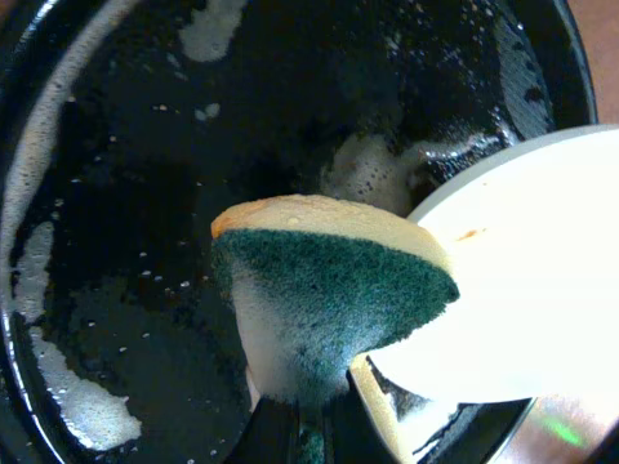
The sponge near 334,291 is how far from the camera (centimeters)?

roughly 8.2cm

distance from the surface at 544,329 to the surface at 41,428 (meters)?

roughly 0.252m

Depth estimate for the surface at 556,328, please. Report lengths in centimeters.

roughly 24.0cm

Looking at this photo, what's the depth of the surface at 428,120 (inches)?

roughly 8.7in

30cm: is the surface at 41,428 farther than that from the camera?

no

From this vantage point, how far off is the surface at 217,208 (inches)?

roughly 6.9in

